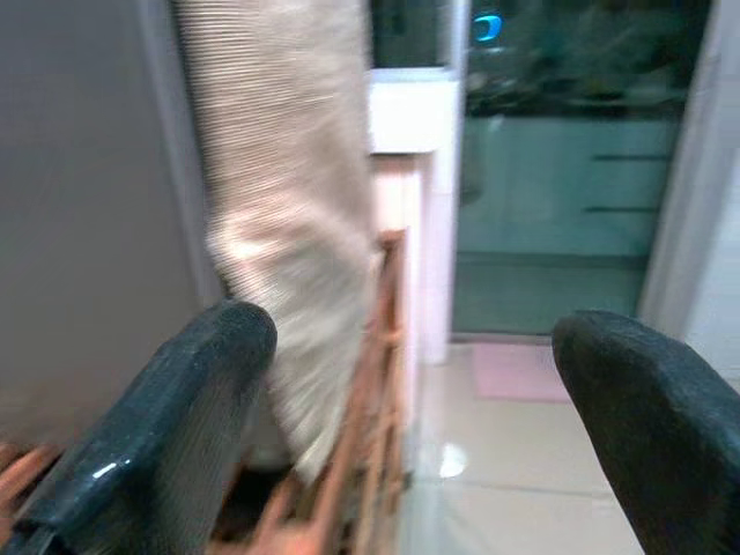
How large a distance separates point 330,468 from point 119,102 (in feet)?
0.783

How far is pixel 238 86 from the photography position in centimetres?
19.6

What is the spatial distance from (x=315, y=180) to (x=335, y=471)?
0.183 m

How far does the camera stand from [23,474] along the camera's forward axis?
1.019 feet

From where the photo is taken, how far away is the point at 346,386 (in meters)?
0.326

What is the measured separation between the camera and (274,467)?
10.93 inches

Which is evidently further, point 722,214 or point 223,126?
point 722,214

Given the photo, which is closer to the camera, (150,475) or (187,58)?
(150,475)

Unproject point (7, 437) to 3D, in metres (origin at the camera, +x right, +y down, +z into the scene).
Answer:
(-0.249, 0.105, 0.318)

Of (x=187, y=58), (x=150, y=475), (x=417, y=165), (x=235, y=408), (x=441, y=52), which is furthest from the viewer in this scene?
(x=441, y=52)

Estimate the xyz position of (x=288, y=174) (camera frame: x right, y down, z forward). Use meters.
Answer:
(-0.043, -0.053, 0.231)

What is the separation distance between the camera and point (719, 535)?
5.8cm

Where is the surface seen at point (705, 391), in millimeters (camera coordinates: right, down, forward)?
(45, 15, 64)

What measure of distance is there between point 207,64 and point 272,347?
0.139 m

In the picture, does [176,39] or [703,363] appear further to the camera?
[176,39]

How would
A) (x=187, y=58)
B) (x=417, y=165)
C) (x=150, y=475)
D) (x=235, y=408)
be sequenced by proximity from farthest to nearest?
(x=417, y=165) > (x=187, y=58) > (x=235, y=408) > (x=150, y=475)

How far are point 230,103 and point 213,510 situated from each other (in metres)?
0.167

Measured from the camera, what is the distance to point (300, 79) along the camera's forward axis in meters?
0.240

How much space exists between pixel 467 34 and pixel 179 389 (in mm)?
1305

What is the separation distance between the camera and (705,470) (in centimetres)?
6.0

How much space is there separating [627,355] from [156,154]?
205mm

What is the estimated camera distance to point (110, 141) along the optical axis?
0.685 ft

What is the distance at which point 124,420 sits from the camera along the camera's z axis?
60 millimetres
